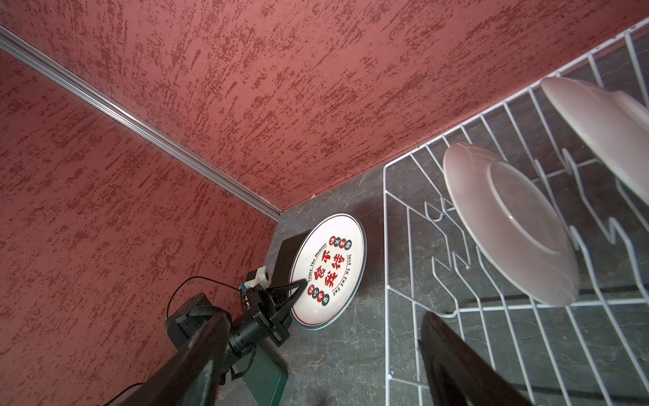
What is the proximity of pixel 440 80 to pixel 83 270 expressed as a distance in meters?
0.905

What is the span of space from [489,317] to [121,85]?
93.0cm

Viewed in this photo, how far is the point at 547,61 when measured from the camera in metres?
0.382

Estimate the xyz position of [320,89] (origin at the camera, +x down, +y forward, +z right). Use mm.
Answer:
(-222, 503, -1)

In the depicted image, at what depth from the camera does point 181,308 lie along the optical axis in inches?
14.66

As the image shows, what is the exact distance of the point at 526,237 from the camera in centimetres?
20.2

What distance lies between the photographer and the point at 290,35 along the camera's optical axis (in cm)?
42.7

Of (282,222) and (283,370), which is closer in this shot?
(283,370)

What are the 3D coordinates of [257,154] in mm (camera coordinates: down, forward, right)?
(-128, 722, -200)

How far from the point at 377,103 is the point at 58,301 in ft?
2.736

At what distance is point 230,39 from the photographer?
0.457 m

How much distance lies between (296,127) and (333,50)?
20.8cm

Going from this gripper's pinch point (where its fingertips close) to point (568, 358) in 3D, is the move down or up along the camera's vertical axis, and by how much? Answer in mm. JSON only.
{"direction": "down", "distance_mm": 97}

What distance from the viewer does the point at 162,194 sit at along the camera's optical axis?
2.360ft

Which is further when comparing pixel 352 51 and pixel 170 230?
pixel 170 230

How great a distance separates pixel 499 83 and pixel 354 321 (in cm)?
49.4

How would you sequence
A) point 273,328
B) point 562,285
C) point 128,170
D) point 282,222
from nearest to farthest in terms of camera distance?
point 562,285 → point 273,328 → point 128,170 → point 282,222

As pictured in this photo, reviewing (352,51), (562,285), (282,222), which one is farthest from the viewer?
(282,222)

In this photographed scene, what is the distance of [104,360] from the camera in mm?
539

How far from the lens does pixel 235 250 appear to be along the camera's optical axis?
82.6 cm

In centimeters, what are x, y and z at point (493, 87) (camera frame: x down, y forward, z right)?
(-19.4, 42.9, 32.5)

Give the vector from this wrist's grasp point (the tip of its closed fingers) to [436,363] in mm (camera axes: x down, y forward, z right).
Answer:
(4, -14, 42)

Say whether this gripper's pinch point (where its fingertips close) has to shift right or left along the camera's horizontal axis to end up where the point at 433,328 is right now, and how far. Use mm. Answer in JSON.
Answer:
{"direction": "right", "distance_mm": 41}

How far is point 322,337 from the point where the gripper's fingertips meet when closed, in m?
0.424

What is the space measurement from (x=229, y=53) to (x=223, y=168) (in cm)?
42.1

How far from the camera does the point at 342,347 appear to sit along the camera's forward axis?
1.362ft

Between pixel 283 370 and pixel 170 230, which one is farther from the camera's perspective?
pixel 170 230
